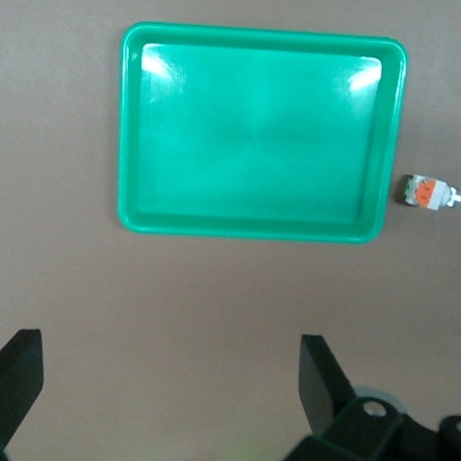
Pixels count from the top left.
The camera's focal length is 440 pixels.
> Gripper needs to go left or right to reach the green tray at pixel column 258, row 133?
Right.
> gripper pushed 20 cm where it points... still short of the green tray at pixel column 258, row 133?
Yes.
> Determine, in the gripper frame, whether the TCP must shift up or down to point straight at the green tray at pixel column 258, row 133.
Up.
